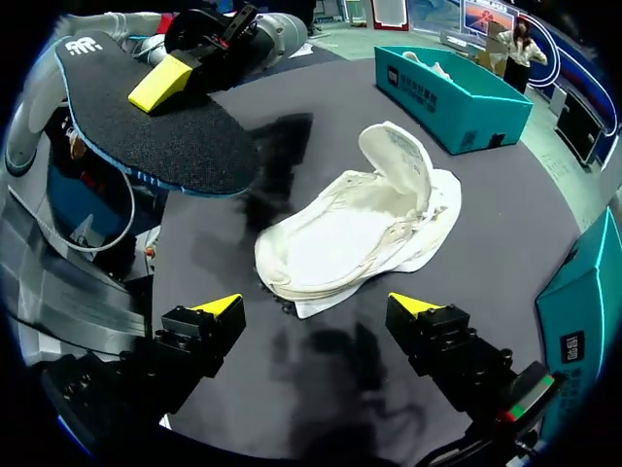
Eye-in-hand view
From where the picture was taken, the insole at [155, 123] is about 8 centimeters away.
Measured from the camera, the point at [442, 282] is 22 centimeters away.
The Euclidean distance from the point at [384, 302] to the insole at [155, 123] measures 27 centimeters.
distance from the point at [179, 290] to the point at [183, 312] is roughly 28 centimeters
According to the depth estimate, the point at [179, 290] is 28 centimeters from the camera.
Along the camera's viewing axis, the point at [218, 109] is 11 centimeters out.
